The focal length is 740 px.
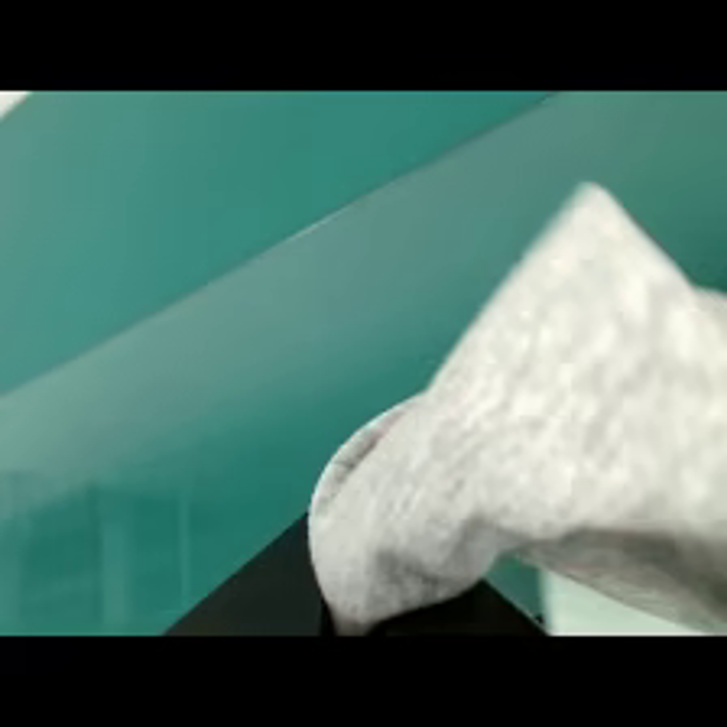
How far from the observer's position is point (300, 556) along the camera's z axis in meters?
0.131

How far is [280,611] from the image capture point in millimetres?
110

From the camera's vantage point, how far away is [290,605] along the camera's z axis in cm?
11.2

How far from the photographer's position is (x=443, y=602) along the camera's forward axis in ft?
0.368

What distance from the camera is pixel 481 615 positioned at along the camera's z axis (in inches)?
4.26
